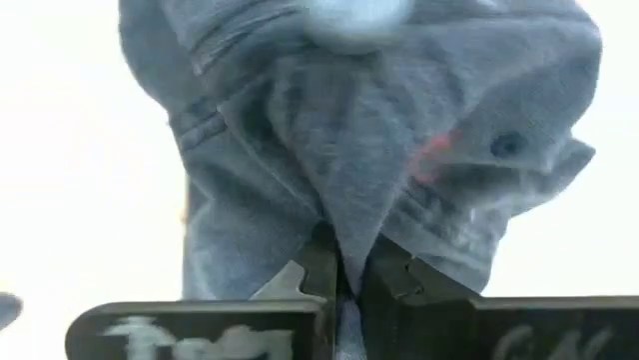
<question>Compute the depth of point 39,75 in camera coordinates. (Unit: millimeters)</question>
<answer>Roughly 179 mm.</answer>
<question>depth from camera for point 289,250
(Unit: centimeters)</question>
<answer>Somewhere near 10.8 cm.</answer>
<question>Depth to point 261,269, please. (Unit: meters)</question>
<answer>Close to 0.112 m.</answer>
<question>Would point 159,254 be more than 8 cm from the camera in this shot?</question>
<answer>yes</answer>
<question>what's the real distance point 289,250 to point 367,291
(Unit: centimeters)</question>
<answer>approx 3.7 cm</answer>
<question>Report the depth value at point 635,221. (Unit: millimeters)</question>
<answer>Its depth is about 184 mm.</answer>
